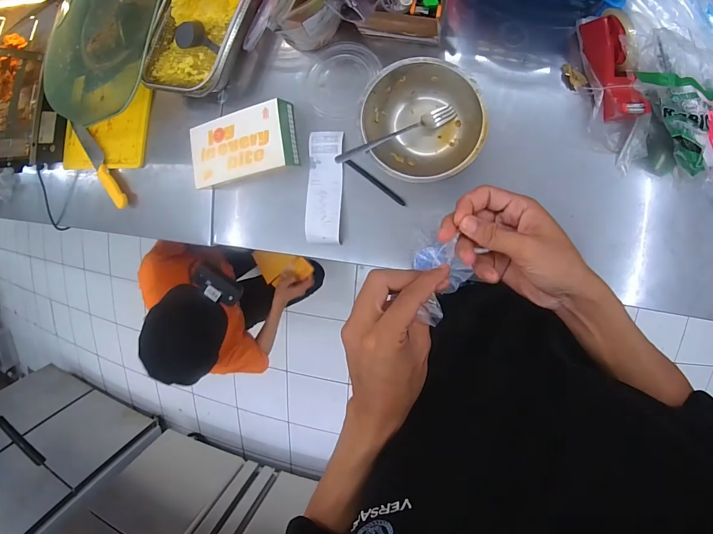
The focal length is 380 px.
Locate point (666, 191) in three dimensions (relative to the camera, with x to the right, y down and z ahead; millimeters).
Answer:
(507, -133, 462)

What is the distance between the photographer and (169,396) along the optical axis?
6.493ft

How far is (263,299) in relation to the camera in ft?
3.752

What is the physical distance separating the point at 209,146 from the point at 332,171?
0.215m

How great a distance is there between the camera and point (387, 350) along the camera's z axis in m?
0.269

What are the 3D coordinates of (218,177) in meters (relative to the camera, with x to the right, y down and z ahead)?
(-0.227, -0.148, 0.582)

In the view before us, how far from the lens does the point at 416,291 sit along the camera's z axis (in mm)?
287

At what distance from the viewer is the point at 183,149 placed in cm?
66.3

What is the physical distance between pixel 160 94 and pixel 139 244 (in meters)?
1.564

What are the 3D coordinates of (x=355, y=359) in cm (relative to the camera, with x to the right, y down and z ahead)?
(-0.1, 7.1, 28.7)

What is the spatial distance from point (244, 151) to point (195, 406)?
73.51 inches

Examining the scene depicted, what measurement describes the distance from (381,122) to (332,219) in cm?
16.9

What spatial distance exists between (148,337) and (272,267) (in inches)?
19.69

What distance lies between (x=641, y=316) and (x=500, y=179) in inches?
45.27

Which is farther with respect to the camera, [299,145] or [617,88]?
[299,145]

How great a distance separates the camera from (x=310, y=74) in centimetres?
57.4

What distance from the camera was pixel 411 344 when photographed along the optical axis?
290mm

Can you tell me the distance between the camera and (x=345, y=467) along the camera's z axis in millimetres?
316

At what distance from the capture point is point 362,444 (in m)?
0.304
